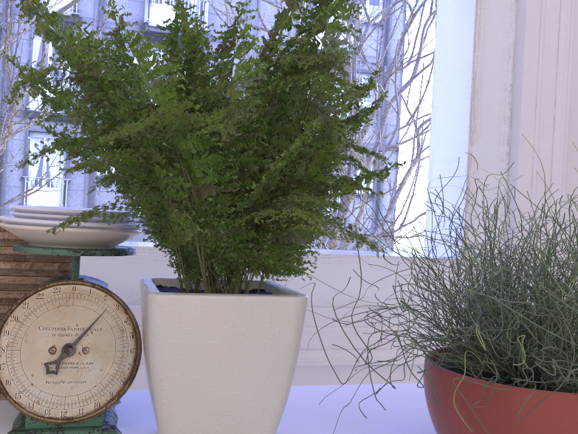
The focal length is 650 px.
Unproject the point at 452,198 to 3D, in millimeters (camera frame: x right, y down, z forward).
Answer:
(372, -41, 1483)

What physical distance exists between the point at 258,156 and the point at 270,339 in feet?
0.65

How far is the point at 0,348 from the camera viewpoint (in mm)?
718

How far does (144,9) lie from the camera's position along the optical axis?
14.6ft

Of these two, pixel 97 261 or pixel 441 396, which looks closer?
pixel 441 396

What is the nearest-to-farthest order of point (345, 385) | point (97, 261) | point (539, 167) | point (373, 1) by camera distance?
point (345, 385), point (97, 261), point (539, 167), point (373, 1)

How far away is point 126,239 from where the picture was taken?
79 centimetres

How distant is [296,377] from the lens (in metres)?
1.29

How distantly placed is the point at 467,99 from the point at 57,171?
3456 mm

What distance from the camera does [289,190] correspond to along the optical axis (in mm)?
690

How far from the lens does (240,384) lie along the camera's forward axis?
66 centimetres

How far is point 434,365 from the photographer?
628 mm

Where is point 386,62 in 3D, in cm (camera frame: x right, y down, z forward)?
(74, -117, 495)

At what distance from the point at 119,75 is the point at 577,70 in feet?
3.99

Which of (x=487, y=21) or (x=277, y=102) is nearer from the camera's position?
(x=277, y=102)

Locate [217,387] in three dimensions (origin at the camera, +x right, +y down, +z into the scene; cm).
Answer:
(-7, 17, 66)

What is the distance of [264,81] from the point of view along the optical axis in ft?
2.12

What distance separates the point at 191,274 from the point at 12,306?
0.68 ft

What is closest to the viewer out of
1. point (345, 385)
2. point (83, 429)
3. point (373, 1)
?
point (83, 429)

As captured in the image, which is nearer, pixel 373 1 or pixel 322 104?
pixel 322 104

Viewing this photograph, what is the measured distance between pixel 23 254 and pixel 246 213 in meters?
0.35

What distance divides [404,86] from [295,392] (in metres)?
2.17

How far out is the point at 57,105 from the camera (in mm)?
672
